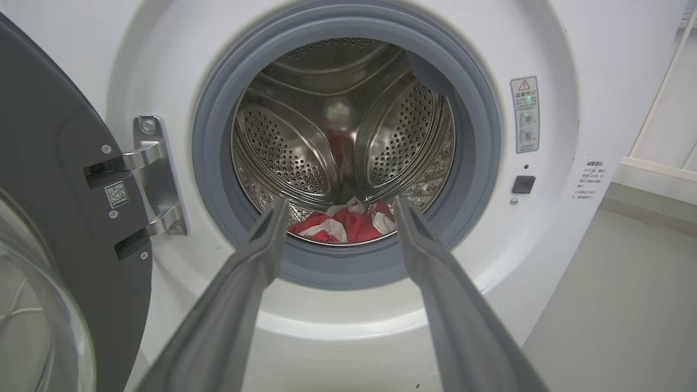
- If you measured straight from pixel (534, 253) to pixel (364, 62) with a ruler, what would you get in inches?
- 19.2 inches
- How far does pixel (405, 316) lie from the point of view of this shot in inches?
- 15.9 inches
- How far is pixel (364, 62) from where the picture was taken in inches?
- 23.3 inches
- Where along the depth axis is pixel (90, 261), counting from the camera in inches?
- 8.6 inches
- What's the z-distance of pixel (534, 253) from the camera in inches?
- 13.4 inches
- Guess how far pixel (88, 181) is from the lens. I need it in inches.
- 8.5 inches
- Range to pixel (370, 310) in inches?
- 15.8 inches
- Let me know the depth of pixel (364, 319). I need it in inches.
- 16.0 inches
